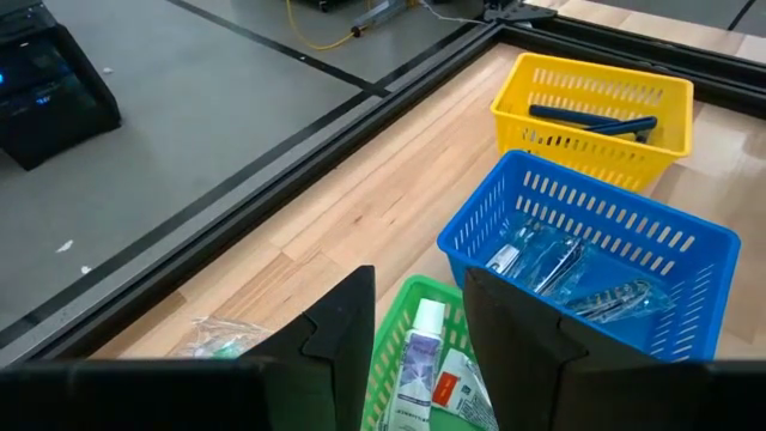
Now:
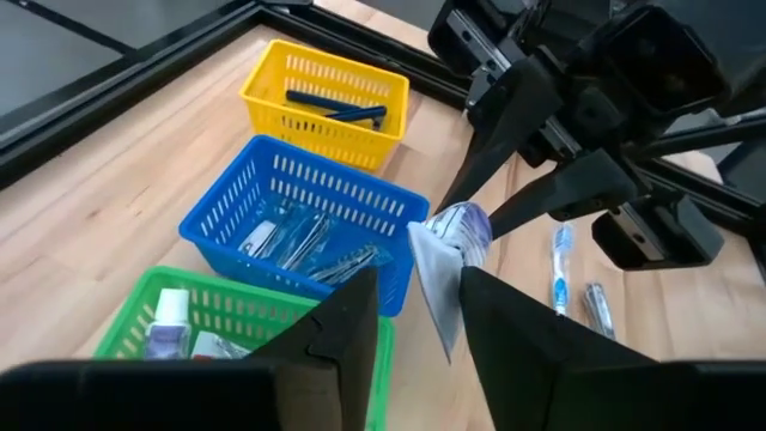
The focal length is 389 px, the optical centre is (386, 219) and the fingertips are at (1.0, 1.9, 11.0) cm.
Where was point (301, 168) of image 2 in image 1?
[555, 186]
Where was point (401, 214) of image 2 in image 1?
[687, 250]
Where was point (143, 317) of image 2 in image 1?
[401, 323]
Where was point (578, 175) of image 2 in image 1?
out of view
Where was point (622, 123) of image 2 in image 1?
out of view
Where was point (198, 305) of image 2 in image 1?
[448, 321]
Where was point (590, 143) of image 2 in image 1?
out of view
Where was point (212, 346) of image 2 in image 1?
[461, 367]
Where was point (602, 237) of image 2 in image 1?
out of view
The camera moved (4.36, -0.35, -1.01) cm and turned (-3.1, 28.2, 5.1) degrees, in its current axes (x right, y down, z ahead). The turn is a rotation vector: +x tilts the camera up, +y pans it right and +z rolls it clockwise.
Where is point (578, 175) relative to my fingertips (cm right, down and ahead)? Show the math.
In image 1: out of view, so can't triangulate
Depth by eye ≈ 17.9 cm
Right of the camera = (x - centre x) * depth / focal length = (578 - 386) * 17.9 / 389 = 8.8 cm
Down from the camera = (y - centre y) * depth / focal length = (175 - 219) * 17.9 / 389 = -2.0 cm
Offset = (right, down, depth) - fingertips = (8.8, -2.0, 17.9) - (1.0, 1.9, 11.0) = (7.8, -3.9, 6.9) cm
Between the fingers? no
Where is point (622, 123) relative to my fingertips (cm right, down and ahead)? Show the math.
In image 1: out of view, so can't triangulate
Depth by eye ≈ 18.4 cm
Right of the camera = (x - centre x) * depth / focal length = (622 - 386) * 18.4 / 389 = 11.2 cm
Down from the camera = (y - centre y) * depth / focal length = (123 - 219) * 18.4 / 389 = -4.5 cm
Offset = (right, down, depth) - fingertips = (11.2, -4.5, 18.4) - (1.0, 1.9, 11.0) = (10.2, -6.4, 7.4) cm
Between the fingers? no
